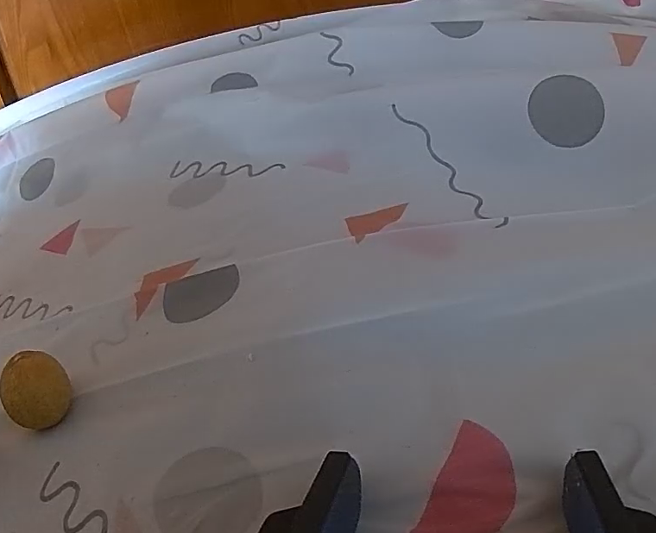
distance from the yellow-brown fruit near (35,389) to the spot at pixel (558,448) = 0.151 meters
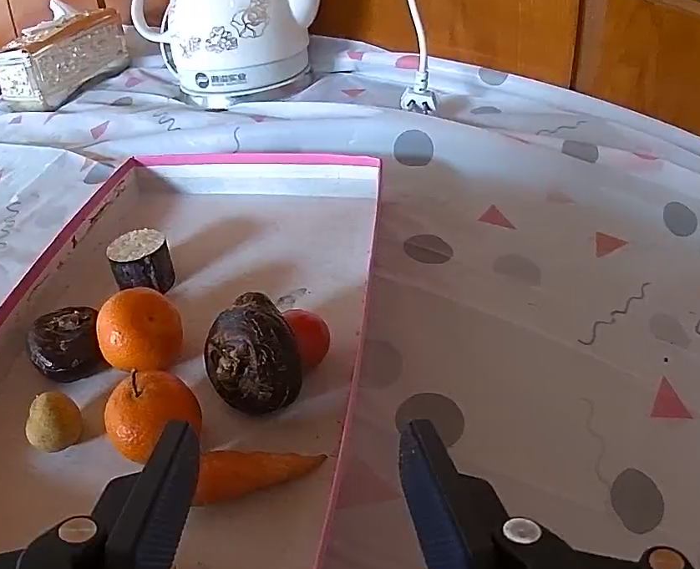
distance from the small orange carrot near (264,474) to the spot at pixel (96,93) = 0.574 meters
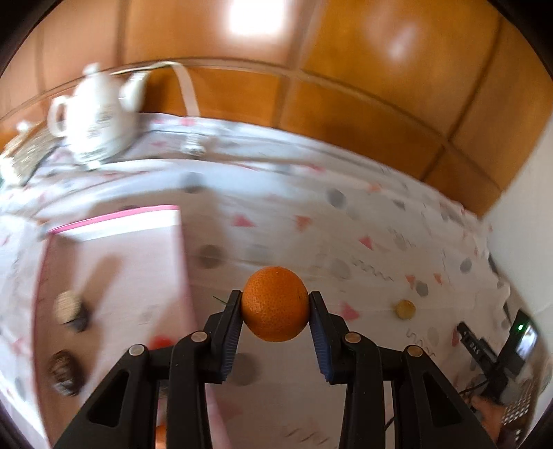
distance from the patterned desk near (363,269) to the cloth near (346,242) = 0.046 meters
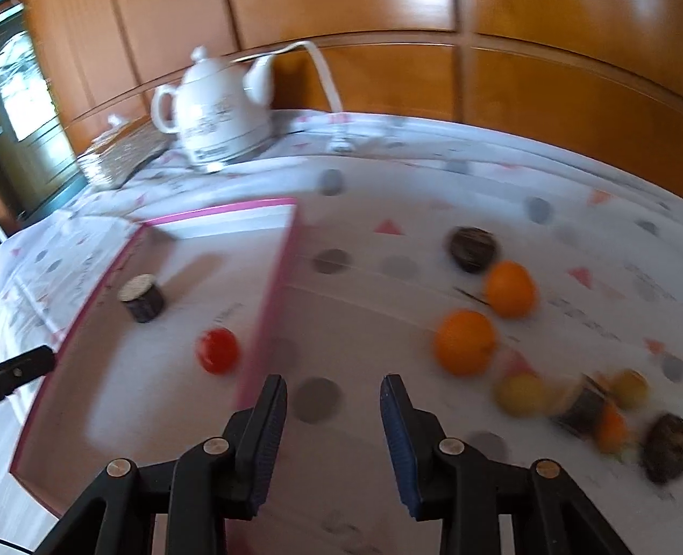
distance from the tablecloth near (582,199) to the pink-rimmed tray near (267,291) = 0.310 meters
